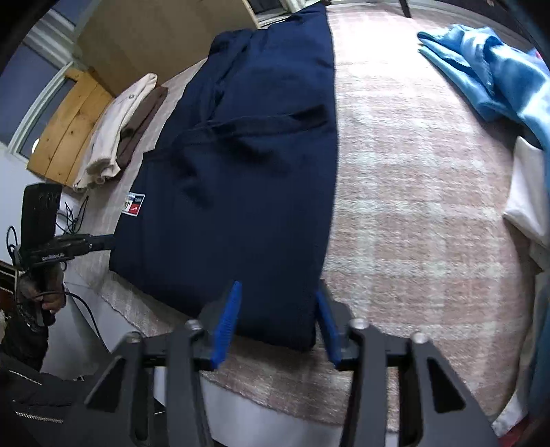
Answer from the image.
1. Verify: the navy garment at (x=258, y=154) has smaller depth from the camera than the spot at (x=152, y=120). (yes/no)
Yes
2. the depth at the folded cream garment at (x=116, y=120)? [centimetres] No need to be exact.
~28 centimetres
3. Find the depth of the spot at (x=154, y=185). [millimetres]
~206 millimetres
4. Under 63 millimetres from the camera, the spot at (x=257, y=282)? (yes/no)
No
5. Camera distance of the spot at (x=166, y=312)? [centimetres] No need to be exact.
~17 centimetres
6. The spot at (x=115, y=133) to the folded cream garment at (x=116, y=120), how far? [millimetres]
~40 millimetres
